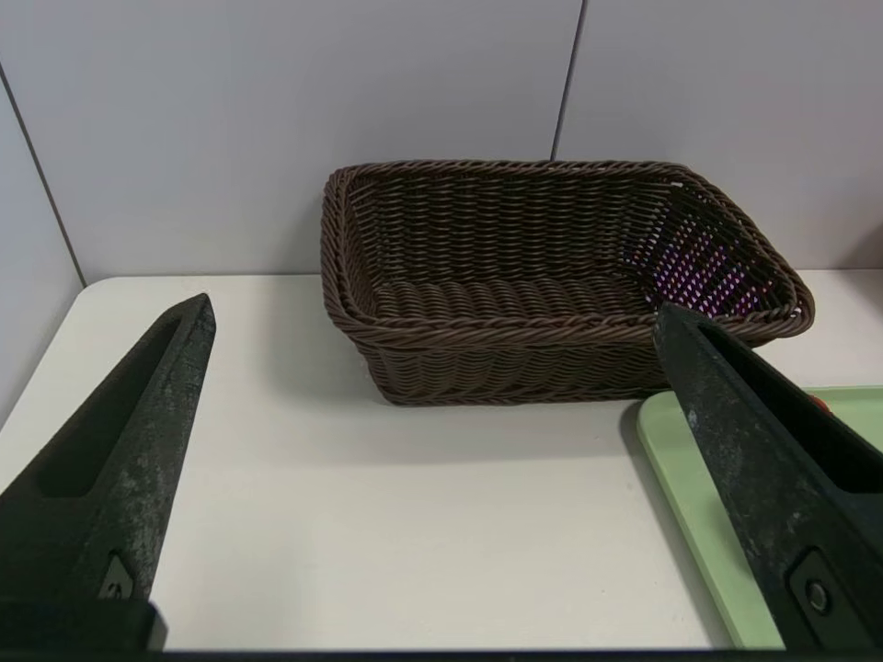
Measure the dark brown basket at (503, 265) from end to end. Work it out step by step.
Actual size ~ 29.3 cm
Opposite edges: (323, 284), (798, 278)
Apparent size = sqrt((798 - 323)**2 + (284 - 278)**2) = 475 px
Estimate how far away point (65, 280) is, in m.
0.501
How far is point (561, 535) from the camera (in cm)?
34.2
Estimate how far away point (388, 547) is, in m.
0.336
